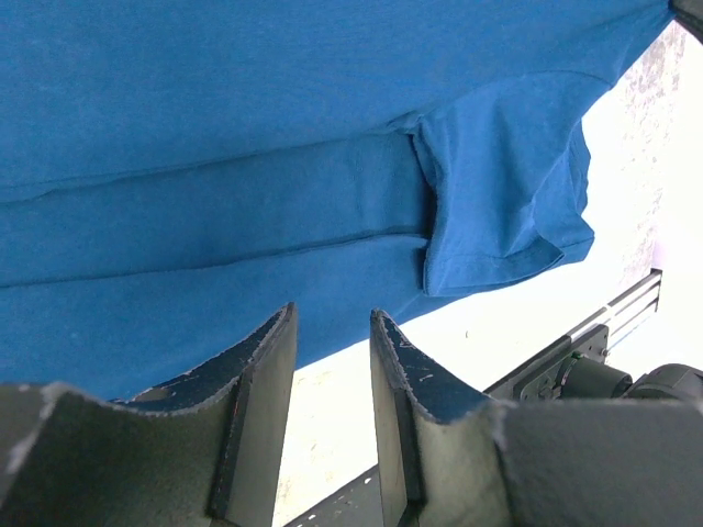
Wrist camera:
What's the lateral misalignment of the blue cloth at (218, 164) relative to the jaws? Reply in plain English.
The TCP must translate sideways to align with the blue cloth at (218, 164), by 2.4 inches to the left.
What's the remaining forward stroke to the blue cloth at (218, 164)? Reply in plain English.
The remaining forward travel before the fingers are even with the blue cloth at (218, 164) is 3.6 inches.
